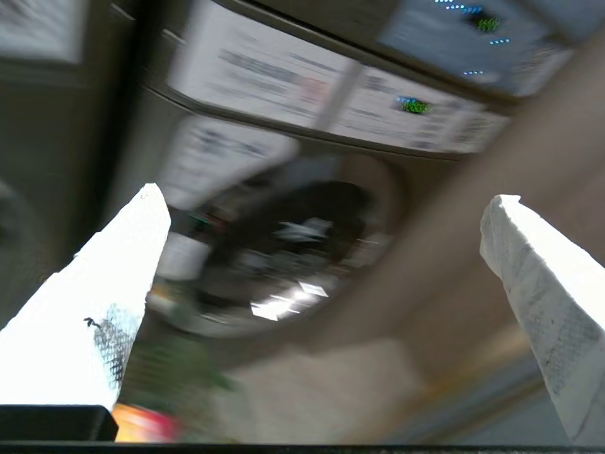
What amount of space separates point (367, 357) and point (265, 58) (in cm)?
127.1

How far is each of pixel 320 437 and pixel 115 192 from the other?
0.932m

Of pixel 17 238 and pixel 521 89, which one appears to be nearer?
pixel 17 238

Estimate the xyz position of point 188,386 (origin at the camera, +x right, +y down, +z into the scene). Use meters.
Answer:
(-0.249, 0.344, 0.870)

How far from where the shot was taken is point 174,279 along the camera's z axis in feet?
2.260

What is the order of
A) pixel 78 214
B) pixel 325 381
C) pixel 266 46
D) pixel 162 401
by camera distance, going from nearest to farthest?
1. pixel 266 46
2. pixel 78 214
3. pixel 162 401
4. pixel 325 381

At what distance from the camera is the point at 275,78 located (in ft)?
1.470

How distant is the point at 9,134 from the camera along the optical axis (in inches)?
15.30

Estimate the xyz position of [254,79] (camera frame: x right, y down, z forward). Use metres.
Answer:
(-0.052, -0.159, 0.438)

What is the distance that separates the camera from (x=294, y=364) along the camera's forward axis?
1.299 metres

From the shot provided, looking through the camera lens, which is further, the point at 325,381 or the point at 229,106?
the point at 325,381

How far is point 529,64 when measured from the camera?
0.632 meters

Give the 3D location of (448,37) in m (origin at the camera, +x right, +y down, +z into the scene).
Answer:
(0.176, -0.230, 0.502)

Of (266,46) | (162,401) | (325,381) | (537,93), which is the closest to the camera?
(266,46)

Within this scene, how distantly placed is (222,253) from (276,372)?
675mm

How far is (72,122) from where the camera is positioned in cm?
41.9

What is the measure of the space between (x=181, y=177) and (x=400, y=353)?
1.255 metres

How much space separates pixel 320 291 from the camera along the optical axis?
3.261 ft

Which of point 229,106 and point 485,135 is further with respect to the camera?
point 485,135

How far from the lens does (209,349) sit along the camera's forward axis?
97.7cm

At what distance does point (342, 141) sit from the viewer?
1.909 ft

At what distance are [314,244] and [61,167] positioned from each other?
466 mm

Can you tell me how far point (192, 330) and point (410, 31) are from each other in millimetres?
689
